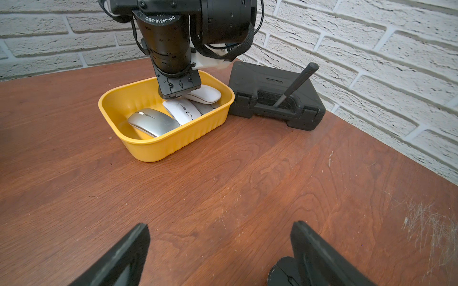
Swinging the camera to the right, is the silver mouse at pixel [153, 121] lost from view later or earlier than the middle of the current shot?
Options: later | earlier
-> earlier
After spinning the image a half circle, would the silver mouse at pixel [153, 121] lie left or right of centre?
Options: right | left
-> right
